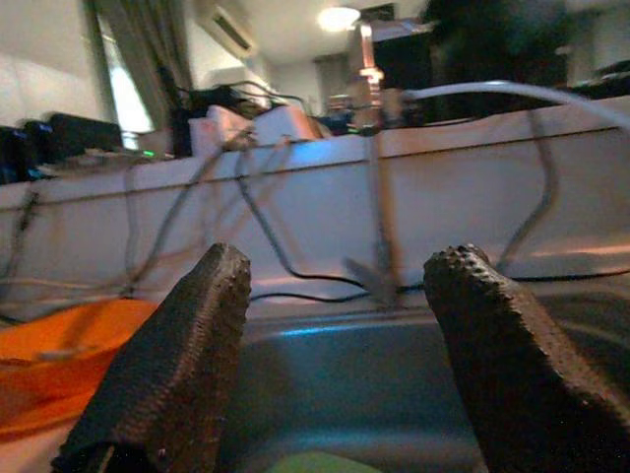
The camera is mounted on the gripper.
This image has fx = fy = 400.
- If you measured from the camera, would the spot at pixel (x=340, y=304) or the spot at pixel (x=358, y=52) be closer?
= spot at pixel (x=358, y=52)
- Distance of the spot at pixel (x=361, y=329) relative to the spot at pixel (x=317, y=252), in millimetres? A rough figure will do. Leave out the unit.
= 131
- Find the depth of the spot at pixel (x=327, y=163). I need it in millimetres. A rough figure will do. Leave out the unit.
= 541
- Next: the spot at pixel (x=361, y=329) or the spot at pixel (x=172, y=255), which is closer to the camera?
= spot at pixel (x=361, y=329)
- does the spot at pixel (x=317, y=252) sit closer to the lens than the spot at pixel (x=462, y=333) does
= no
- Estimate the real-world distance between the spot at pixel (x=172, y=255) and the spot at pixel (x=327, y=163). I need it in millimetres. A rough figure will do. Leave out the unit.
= 279
